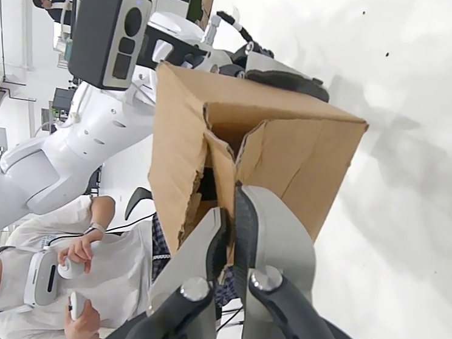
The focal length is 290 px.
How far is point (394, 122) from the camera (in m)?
0.231
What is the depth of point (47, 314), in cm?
77.8
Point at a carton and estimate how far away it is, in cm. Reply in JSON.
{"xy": [290, 155], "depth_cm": 13.9}
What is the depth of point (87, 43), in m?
0.182
